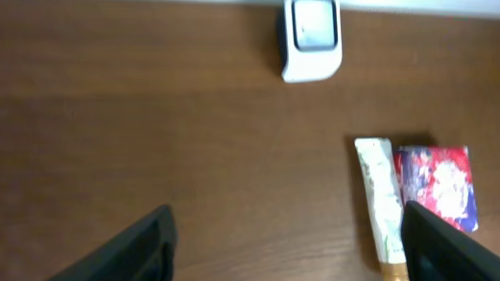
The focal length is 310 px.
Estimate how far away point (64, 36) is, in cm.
42.8
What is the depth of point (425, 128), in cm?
57.7
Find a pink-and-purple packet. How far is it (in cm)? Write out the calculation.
Location: (434, 171)
Edges: (401, 189), (472, 189)
Size in pixels = 472 - 401 = 71 px
True size ~ 11.7 cm
Distance from the camera = focal length * true size / size in pixels = 310 * 11.7 / 71 = 51.1 cm
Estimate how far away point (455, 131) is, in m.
0.596
